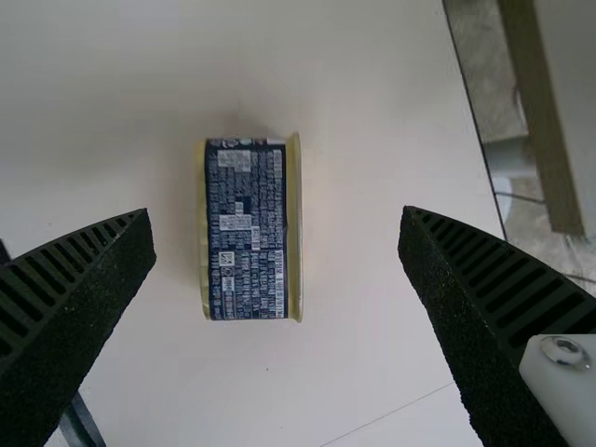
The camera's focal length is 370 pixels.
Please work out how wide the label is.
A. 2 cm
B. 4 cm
B.
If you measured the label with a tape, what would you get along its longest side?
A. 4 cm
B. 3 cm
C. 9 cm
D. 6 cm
C.
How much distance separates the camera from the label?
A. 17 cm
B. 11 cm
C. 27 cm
A.
